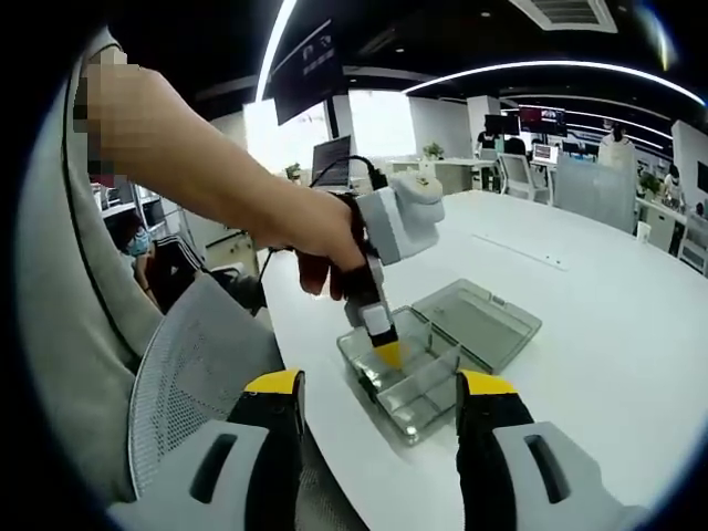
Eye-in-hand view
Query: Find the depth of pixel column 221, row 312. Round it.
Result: 29cm
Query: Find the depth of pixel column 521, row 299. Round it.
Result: 36cm
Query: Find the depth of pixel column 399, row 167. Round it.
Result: 439cm
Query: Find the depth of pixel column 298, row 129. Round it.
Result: 343cm
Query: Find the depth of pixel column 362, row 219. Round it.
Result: 20cm
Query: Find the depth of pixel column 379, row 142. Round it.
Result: 445cm
